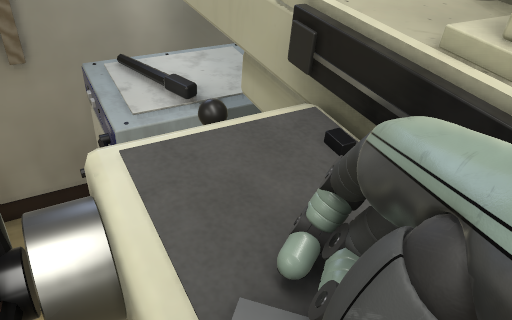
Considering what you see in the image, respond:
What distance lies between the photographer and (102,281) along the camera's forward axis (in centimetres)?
25.5

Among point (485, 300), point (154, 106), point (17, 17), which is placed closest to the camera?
point (485, 300)

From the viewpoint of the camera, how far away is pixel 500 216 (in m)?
0.076

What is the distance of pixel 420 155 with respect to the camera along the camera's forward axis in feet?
0.360

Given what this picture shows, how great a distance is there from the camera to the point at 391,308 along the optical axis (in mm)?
86

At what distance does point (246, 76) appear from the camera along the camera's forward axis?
553 mm

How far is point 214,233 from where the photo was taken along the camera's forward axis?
248mm

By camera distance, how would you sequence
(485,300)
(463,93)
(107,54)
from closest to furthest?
(485,300), (463,93), (107,54)

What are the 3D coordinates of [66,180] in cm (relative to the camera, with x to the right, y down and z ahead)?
(-65.1, 7.0, 144.5)

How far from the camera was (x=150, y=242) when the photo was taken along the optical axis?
24.1 centimetres

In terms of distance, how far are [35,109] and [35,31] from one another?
0.781 ft

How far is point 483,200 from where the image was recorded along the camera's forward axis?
82mm

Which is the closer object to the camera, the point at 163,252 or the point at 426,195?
the point at 426,195

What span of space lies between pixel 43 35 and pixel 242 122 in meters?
1.034

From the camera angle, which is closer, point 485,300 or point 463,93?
point 485,300

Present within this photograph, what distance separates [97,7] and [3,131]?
46.4 cm

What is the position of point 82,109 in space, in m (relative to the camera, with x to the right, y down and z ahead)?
(-0.548, -0.160, 1.329)

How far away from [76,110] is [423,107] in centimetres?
124.7

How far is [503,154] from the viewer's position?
0.298 ft

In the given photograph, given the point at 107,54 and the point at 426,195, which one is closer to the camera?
the point at 426,195

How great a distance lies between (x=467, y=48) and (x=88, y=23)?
1.118 m

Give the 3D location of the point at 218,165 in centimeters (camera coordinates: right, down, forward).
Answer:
(-2.7, 0.4, 30.0)

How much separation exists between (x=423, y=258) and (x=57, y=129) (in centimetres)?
141.0
